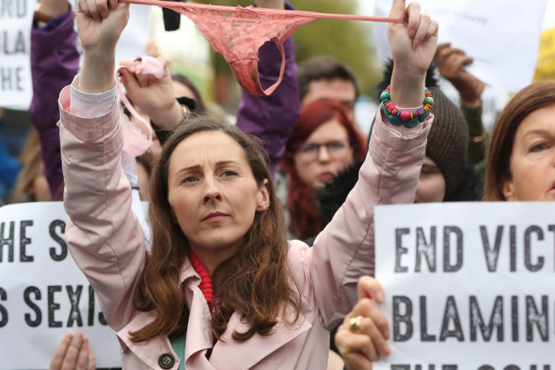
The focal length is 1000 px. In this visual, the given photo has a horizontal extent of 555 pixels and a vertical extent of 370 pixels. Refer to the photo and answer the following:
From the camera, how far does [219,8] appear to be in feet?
9.72

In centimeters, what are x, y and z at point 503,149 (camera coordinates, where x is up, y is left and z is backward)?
(11, -69, -304)

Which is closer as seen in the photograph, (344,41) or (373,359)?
(373,359)

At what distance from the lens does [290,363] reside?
2.86m

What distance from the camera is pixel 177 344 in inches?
114

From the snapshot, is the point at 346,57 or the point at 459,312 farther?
the point at 346,57

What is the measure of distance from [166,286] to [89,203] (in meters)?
0.34

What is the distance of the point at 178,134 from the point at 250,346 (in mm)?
766

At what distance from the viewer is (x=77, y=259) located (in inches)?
116

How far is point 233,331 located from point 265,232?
391 mm

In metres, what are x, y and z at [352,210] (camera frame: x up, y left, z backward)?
(-0.07, -0.21, -2.84)

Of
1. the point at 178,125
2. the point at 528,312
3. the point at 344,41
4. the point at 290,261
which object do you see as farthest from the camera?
the point at 344,41

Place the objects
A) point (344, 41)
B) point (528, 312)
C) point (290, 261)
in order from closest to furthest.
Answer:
point (528, 312) < point (290, 261) < point (344, 41)

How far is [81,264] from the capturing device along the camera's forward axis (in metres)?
2.93

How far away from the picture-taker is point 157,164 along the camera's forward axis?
10.7 ft

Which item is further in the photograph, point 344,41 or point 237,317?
point 344,41

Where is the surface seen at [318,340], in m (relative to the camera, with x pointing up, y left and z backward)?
(-0.46, -0.12, -2.95)

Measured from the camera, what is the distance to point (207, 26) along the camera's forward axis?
2.99m

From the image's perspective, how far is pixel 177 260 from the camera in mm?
3071

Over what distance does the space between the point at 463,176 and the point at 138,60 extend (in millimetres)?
1399

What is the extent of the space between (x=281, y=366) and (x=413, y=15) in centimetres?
106

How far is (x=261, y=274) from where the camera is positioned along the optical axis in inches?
117

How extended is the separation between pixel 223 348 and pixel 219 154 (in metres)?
0.62
